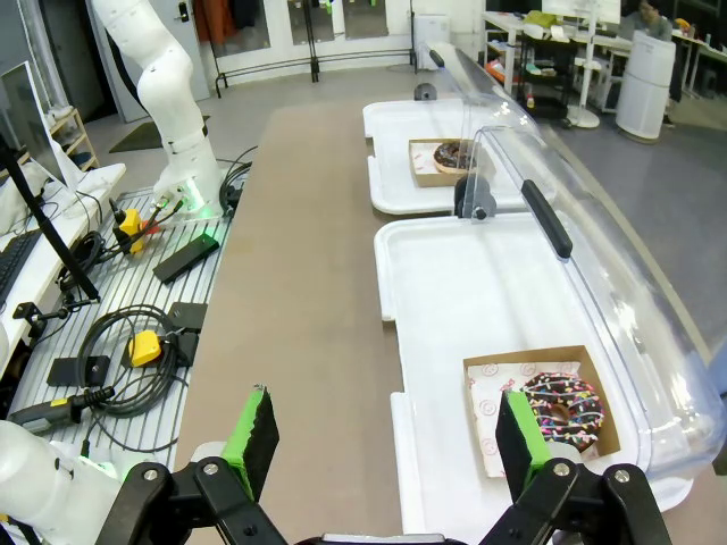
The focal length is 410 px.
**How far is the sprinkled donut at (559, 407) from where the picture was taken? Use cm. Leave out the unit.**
36.1

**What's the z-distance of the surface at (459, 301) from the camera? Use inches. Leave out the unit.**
20.1

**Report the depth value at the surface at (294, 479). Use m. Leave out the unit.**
0.371

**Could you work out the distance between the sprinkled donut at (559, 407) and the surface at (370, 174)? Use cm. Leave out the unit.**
48.9

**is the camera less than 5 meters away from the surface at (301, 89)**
yes

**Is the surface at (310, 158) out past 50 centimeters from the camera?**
yes

